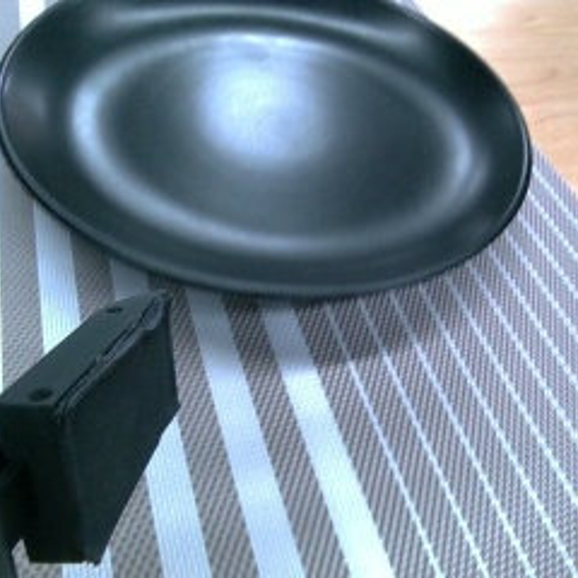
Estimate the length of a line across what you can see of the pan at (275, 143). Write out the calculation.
True span ≈ 19.4 cm
Edges: (3, 149), (528, 149)
Span in the image = 528 - 3 = 525 px
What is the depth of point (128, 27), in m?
0.238
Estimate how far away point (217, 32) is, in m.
0.259
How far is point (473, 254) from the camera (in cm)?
17.5
